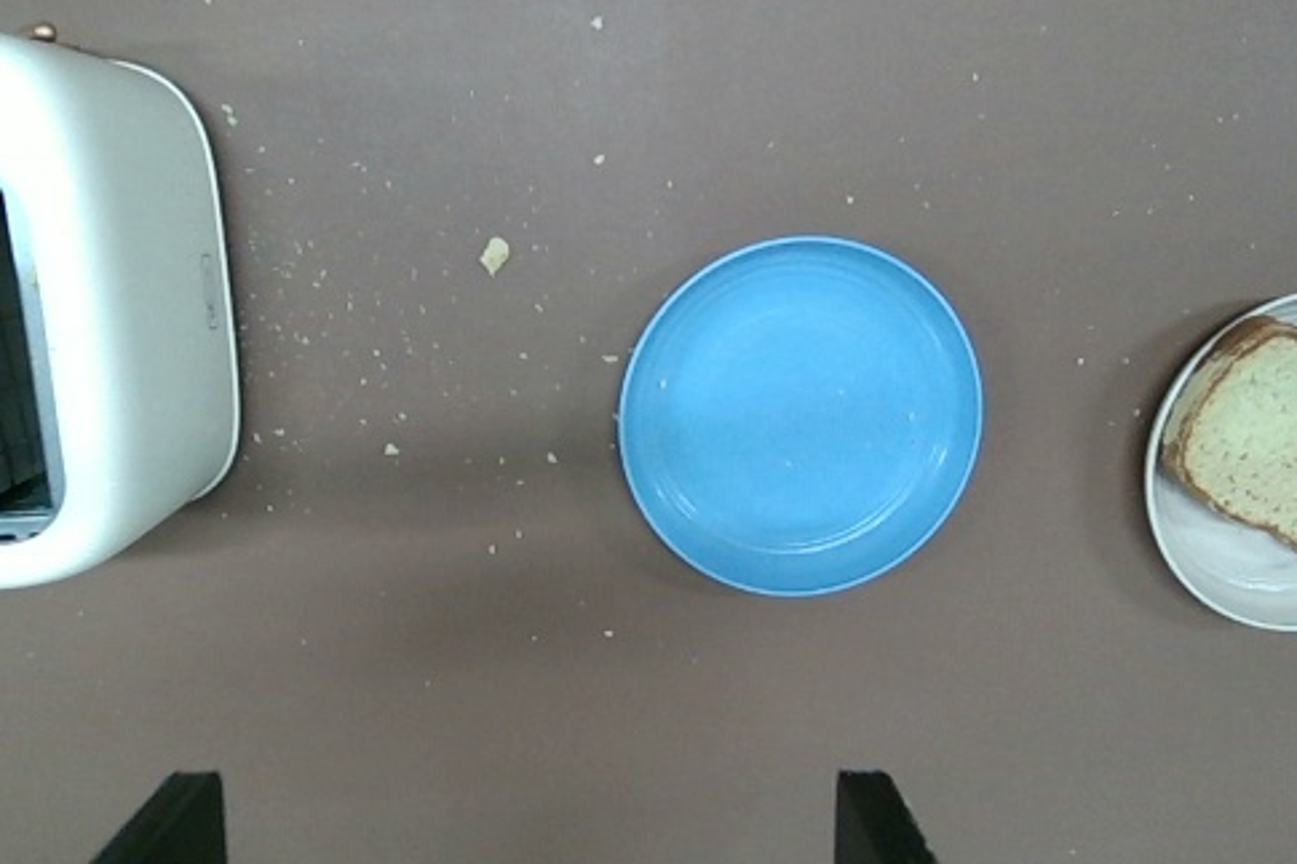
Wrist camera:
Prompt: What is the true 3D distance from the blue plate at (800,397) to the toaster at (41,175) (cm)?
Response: 38.5 cm.

